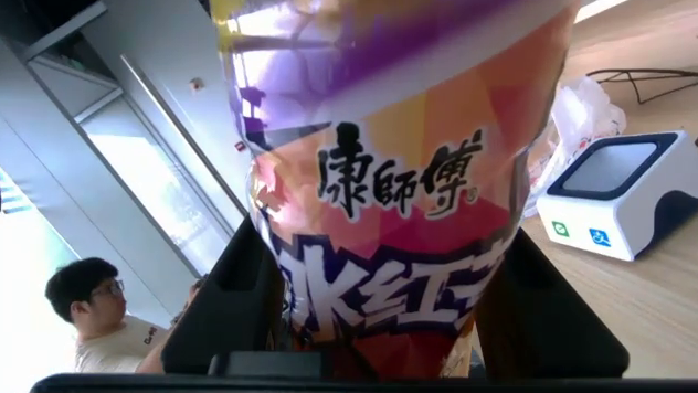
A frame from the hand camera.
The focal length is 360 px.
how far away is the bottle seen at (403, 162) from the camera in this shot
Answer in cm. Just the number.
5.9

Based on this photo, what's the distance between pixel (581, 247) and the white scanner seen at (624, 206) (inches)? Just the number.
2.8

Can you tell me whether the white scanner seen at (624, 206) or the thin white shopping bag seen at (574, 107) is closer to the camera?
white scanner

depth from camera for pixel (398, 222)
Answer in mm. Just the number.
64

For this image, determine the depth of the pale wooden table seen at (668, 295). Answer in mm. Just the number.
281

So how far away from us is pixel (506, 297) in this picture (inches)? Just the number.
3.2

